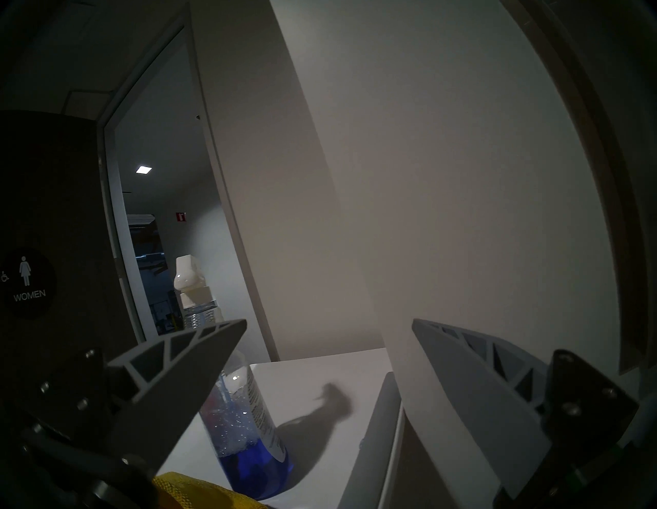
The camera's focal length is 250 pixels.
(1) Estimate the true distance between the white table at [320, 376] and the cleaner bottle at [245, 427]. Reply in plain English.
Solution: roughly 11.1 inches
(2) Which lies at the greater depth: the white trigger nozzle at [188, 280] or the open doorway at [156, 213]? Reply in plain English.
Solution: The open doorway is deeper.
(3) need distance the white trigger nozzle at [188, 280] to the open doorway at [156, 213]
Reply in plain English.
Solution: The distance is about 157.4 inches.
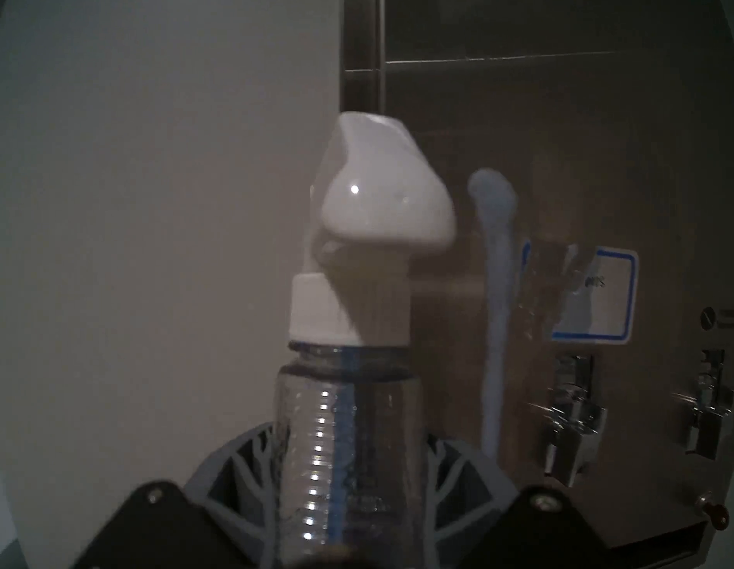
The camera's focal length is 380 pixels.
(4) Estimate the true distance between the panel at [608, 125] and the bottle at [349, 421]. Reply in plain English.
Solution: roughly 9.7 inches
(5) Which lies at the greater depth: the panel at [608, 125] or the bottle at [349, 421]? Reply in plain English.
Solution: The panel is deeper.
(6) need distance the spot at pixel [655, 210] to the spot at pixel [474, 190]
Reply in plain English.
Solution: The distance is about 4.9 inches.
